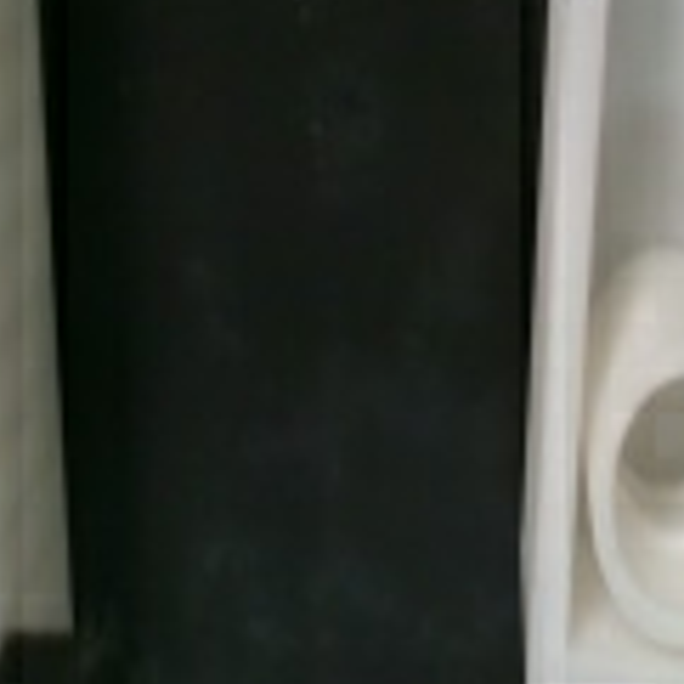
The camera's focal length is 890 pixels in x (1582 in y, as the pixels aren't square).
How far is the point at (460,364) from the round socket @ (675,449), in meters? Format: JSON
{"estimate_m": 0.043}

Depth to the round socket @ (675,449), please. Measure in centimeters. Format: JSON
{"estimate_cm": 17.1}

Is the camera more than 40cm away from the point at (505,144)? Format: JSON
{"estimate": false}

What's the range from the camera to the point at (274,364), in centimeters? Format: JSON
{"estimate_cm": 18.6}

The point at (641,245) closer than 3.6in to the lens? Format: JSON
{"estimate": false}

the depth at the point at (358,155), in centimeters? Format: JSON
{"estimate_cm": 17.3}

